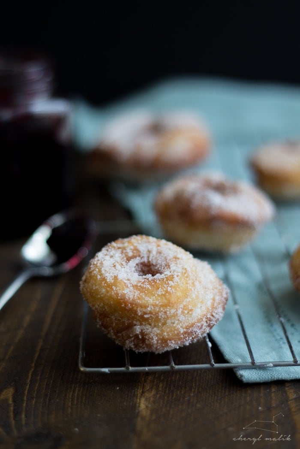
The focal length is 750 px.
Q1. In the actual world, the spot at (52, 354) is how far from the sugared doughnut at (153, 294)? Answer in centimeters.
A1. roughly 7.1cm

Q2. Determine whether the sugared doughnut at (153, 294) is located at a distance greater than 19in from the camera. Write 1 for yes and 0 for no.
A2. 0

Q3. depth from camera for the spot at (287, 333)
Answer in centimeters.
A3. roughly 40.6cm

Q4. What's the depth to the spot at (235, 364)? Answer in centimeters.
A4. roughly 37.5cm

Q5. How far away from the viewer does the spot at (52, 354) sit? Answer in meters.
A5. roughly 0.400m

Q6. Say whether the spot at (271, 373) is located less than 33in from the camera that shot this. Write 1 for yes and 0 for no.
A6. 1

